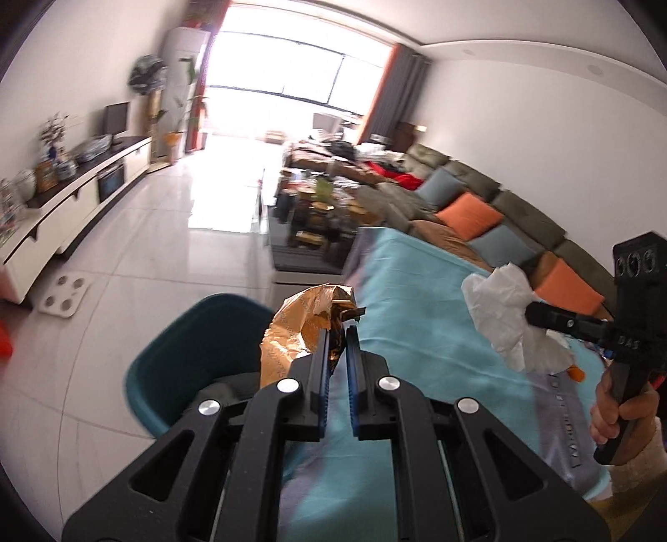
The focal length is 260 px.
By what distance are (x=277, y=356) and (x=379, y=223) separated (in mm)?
1178

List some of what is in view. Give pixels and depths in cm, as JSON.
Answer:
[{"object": "crumpled gold foil wrapper", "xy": [300, 325], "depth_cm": 12.7}, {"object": "teal bin", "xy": [183, 358], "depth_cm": 24.5}, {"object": "turquoise-covered table", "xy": [421, 316], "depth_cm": 29.1}]

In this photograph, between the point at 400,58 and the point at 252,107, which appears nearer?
the point at 400,58

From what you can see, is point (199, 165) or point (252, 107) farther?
point (252, 107)

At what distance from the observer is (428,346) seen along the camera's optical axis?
0.252 m

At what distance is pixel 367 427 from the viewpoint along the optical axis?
6.3cm

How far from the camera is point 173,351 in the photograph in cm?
22.8

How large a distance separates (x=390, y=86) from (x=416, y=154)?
51.15 inches

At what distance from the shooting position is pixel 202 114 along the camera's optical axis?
256.3 centimetres

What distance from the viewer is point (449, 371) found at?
9.04 inches

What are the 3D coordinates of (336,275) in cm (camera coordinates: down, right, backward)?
(2.2, -0.2, -93.4)

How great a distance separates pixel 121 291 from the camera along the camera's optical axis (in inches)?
36.84

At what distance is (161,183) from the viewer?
6.411 feet

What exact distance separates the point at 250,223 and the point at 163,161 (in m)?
1.685

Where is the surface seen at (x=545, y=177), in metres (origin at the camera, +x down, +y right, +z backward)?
(-0.788, 1.792, -1.542)

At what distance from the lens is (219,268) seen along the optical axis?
1.352m

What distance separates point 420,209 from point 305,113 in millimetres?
3472

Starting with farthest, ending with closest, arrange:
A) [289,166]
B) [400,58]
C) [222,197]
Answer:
[400,58] > [222,197] > [289,166]
